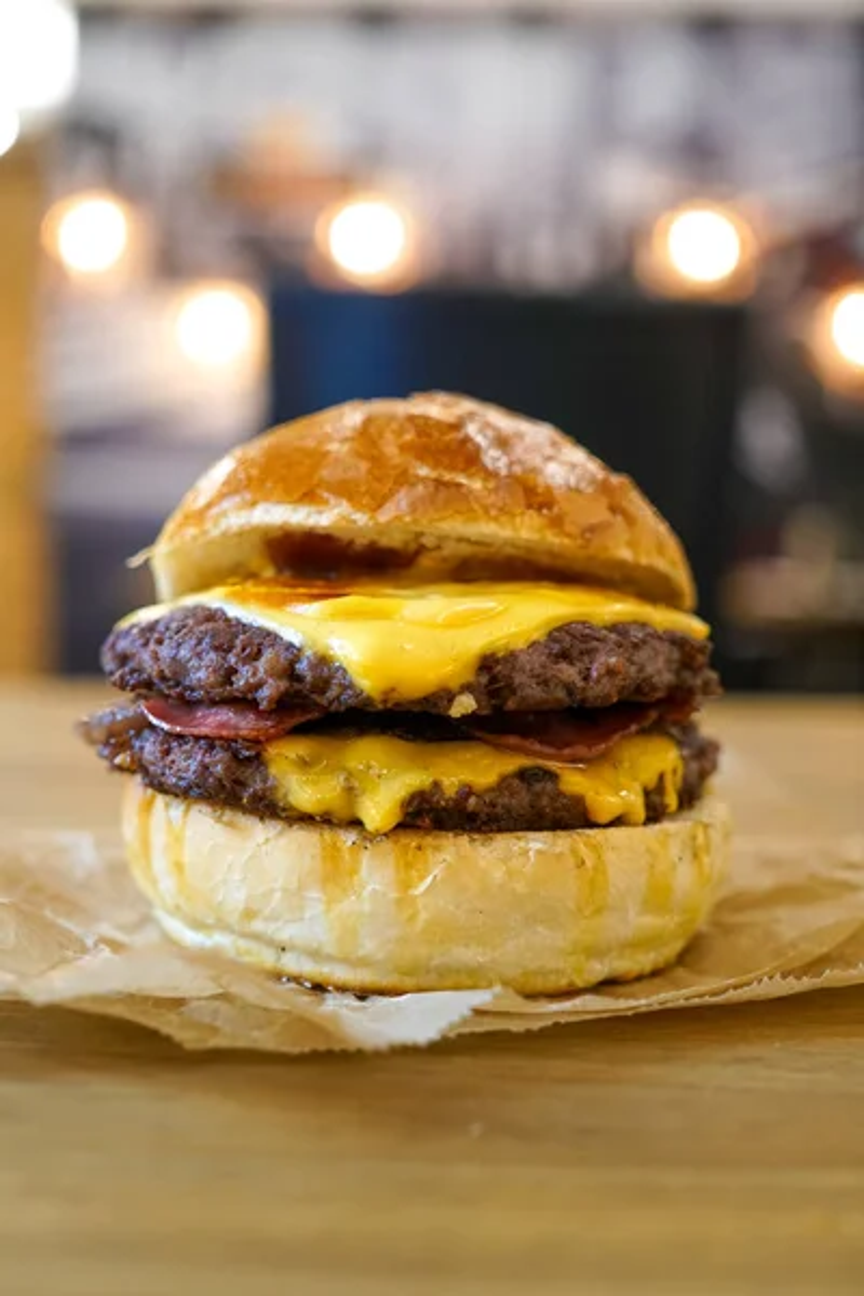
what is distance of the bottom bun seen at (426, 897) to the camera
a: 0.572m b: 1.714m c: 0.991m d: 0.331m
d

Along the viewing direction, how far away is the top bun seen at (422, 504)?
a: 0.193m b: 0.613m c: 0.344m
c

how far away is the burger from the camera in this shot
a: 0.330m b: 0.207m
a

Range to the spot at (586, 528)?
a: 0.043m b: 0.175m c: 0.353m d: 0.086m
c

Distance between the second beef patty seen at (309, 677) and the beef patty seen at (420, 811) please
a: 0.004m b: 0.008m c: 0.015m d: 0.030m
d

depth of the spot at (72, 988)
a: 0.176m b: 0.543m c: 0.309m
c

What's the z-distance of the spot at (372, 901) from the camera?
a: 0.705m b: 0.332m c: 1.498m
b

